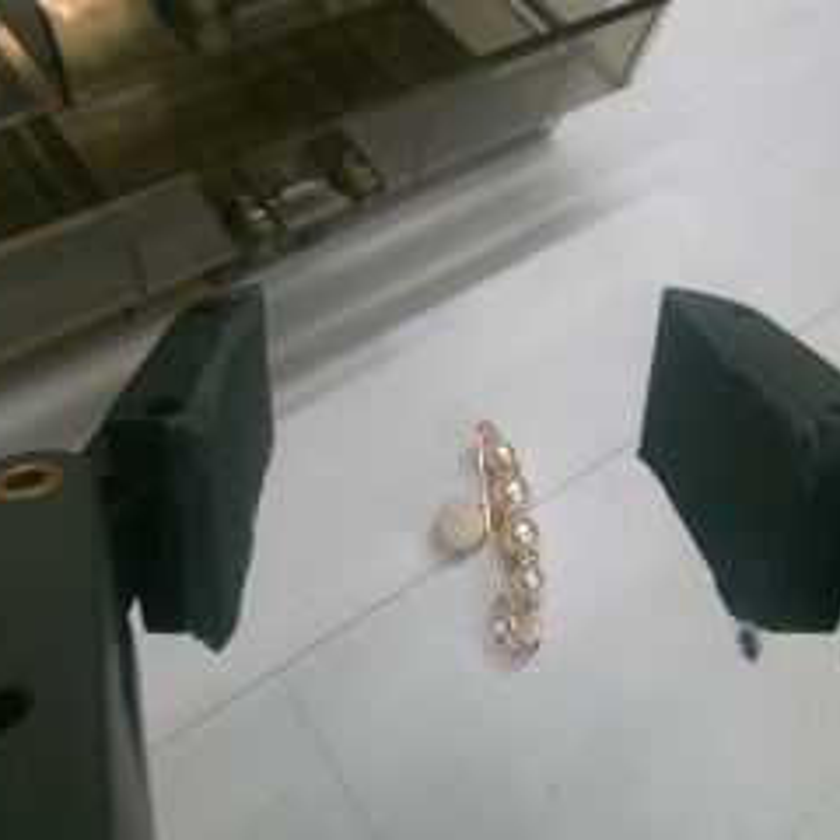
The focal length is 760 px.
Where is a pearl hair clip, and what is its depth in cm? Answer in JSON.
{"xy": [488, 519], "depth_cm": 18.4}
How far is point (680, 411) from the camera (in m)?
0.11
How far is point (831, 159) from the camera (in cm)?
27.4
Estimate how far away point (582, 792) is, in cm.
16.3
